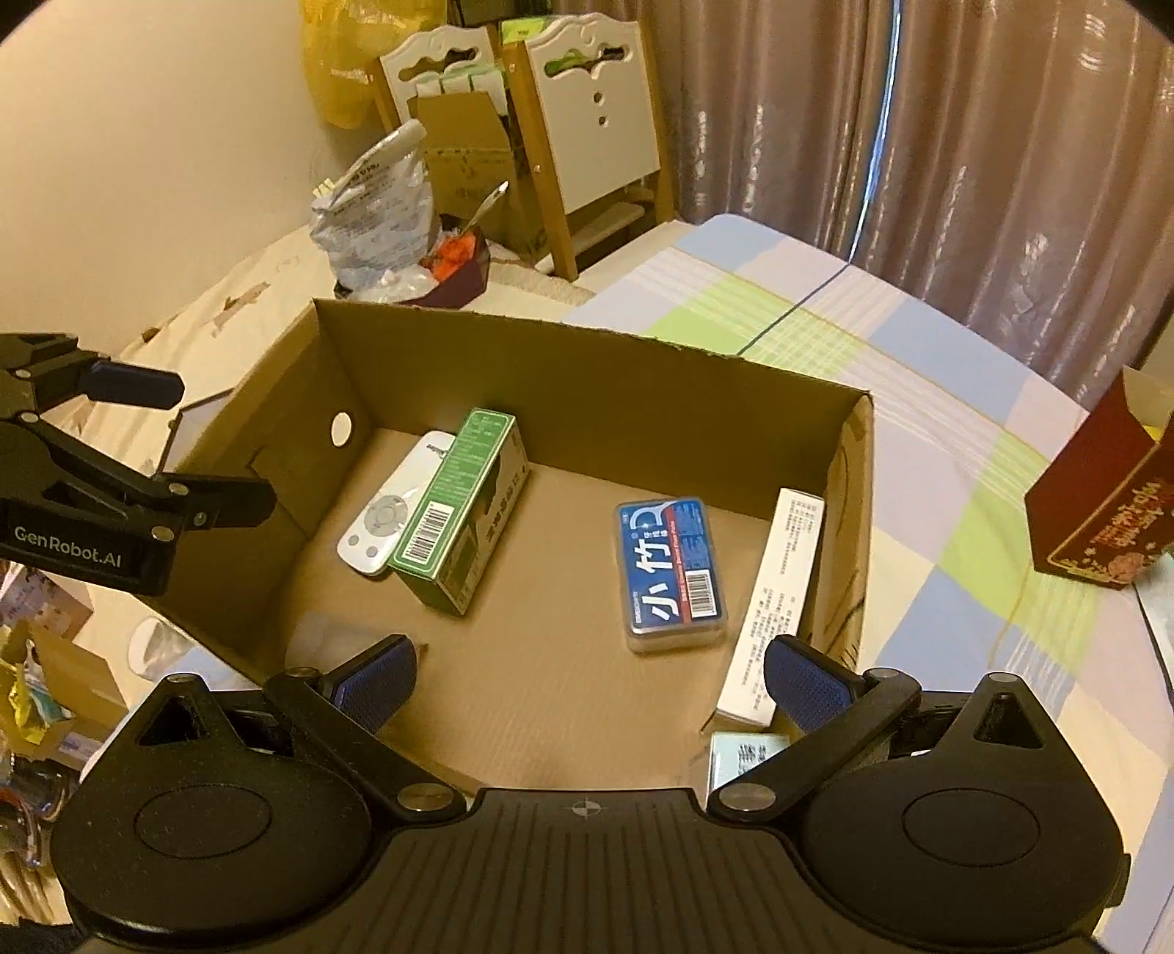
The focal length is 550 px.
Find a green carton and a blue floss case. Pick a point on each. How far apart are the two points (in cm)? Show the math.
Green carton: pixel (456, 500), depth ≈ 30.3 cm
Blue floss case: pixel (672, 573), depth ≈ 29.5 cm
Offset in the image plane ≈ 12.6 cm
Depth offset = 30.3 - 29.5 = 0.8 cm
Distance = sqrt(offset in the image plane^2 + depth offset^2) = sqrt(12.6^2 + 0.8^2) = 12.6 cm
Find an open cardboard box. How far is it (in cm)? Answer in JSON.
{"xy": [588, 338], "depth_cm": 26.7}
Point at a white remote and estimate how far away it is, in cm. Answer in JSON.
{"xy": [382, 525], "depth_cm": 34.5}
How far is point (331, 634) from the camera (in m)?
0.322
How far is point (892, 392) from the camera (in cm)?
39.4
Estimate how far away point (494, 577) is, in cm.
33.8
